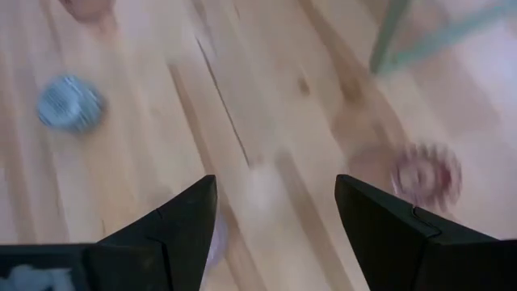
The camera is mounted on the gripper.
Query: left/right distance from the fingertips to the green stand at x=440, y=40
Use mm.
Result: right by 160 mm
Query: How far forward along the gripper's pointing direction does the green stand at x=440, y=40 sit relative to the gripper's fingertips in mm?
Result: roughly 167 mm
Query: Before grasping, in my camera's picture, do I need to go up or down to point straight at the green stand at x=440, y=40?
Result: up
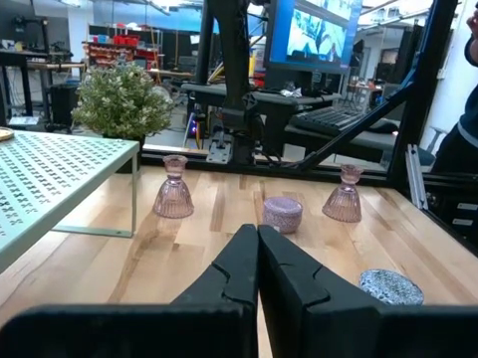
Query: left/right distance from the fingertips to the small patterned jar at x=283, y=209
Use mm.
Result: right by 67 mm
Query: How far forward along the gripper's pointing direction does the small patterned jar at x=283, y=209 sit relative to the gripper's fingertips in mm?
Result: roughly 319 mm
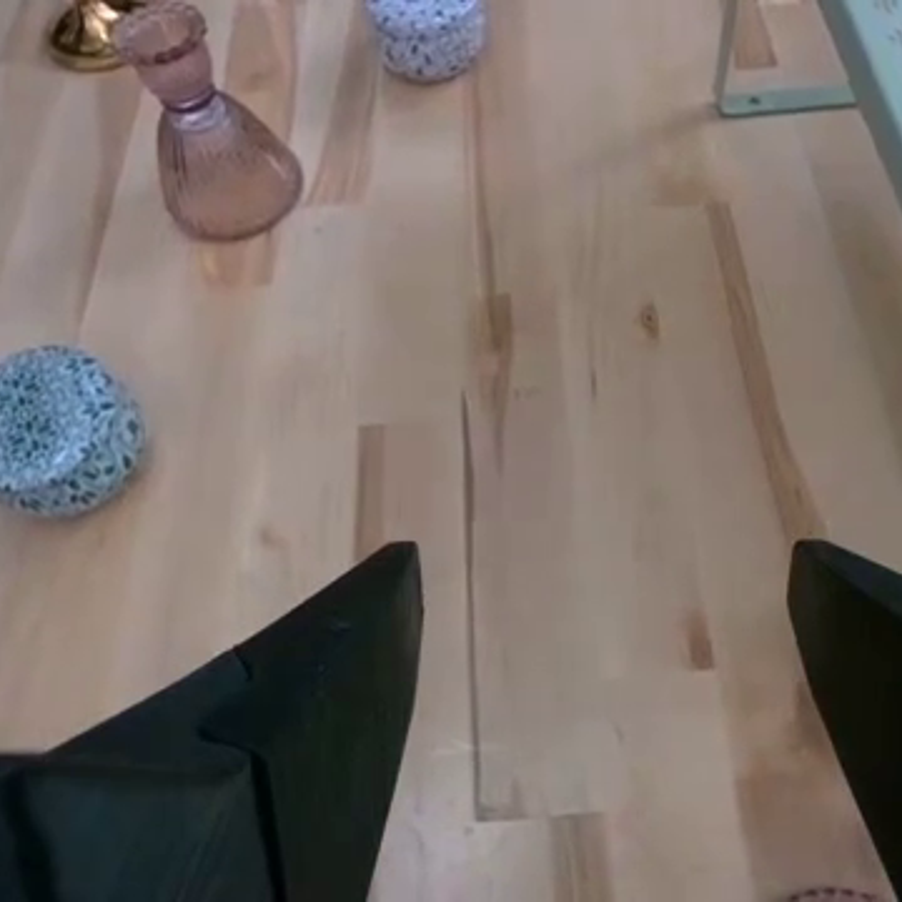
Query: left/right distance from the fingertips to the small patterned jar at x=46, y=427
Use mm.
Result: left by 197 mm
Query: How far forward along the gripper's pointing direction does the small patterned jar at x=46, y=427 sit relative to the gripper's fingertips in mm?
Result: roughly 187 mm
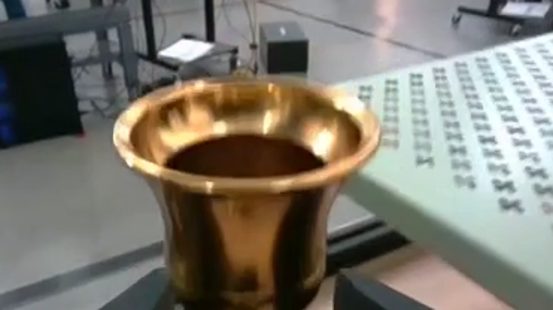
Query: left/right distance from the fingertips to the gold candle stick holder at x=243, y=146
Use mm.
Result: left by 3 mm
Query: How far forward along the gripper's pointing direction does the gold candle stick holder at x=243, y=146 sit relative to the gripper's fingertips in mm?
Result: roughly 9 mm
